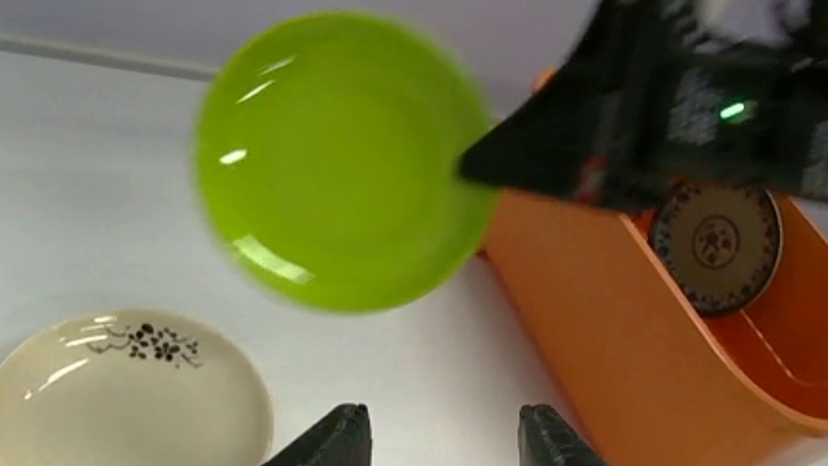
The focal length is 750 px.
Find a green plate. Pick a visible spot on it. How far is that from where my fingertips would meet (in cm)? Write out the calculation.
Where the fingertips would meet: pixel (441, 417), depth ~ 14.9 cm
Green plate: pixel (336, 127), depth ~ 37.6 cm
Ahead = object depth - fingertip depth = 37.6 - 14.9 = 22.7 cm
Right of the fingertips ~ -6.2 cm
Down from the fingertips ~ -12.0 cm
Straight-line distance = sqrt(ahead**2 + right**2 + down**2) = sqrt(22.7**2 + (-6.2)**2 + (-12.0)**2) = 26.4 cm
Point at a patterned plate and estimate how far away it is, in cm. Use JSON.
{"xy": [715, 236], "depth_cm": 70.5}
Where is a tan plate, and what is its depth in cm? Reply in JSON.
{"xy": [123, 415], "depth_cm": 42.9}
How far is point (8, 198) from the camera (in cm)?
49.8
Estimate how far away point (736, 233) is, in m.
0.698
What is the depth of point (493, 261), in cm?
68.5
